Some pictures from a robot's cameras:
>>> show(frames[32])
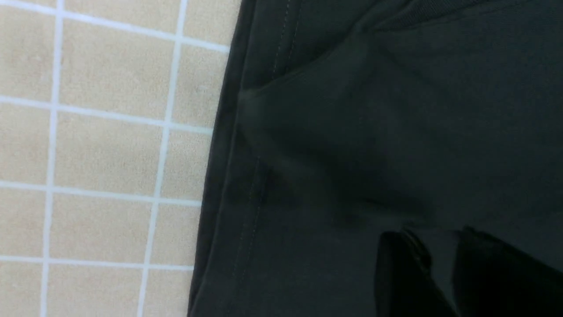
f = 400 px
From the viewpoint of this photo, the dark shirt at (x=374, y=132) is 21.5 cm away.
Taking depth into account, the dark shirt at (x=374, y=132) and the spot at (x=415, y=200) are 5.3 cm apart.
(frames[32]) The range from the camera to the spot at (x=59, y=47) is 16.9 cm.
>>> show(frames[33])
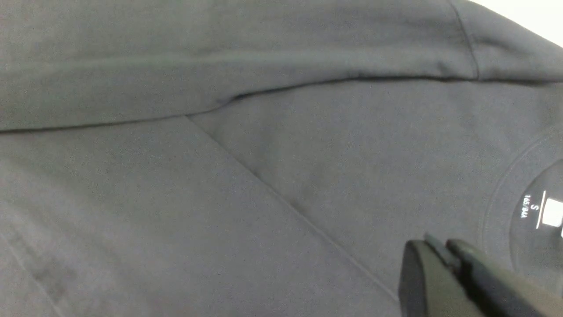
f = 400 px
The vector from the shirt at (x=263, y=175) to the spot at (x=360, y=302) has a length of 12.0 cm.
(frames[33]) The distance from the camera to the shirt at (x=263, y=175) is 30.8 cm.
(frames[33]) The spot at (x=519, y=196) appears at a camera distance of 31.2 cm.
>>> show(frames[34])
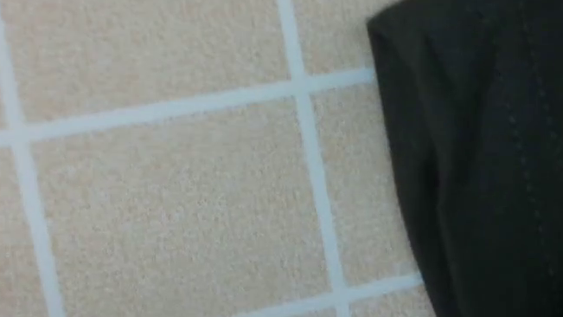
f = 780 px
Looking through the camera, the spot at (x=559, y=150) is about 13.3 cm away.
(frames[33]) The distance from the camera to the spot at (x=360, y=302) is 29.8 cm.
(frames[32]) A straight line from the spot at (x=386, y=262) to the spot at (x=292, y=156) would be 11.3 cm long.
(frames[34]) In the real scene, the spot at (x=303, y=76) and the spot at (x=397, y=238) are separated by 3.3 cm, point to point.
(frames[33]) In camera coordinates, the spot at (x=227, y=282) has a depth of 29.6 cm.
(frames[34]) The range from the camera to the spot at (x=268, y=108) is 13.9 cm.
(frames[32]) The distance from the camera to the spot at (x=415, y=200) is 23.7 cm.
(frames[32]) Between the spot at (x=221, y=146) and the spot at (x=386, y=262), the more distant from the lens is the spot at (x=221, y=146).
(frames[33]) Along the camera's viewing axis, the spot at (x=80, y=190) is 30.1 cm out.
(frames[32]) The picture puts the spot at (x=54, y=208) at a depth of 19.1 cm.
